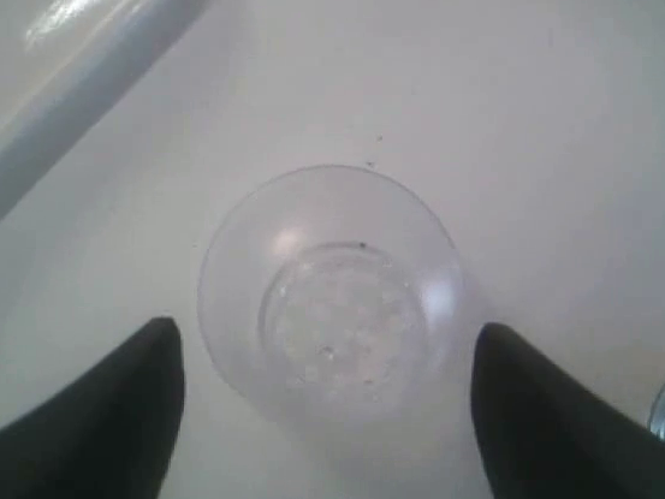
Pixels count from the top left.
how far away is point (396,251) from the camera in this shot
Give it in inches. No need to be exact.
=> About 8 in.
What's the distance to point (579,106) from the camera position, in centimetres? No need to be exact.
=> 21 cm or so.
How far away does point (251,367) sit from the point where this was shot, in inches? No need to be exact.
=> Estimated at 8 in.
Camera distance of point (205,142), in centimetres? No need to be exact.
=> Somewhere near 21 cm.
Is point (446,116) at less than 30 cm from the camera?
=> Yes.
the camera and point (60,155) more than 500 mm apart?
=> No.
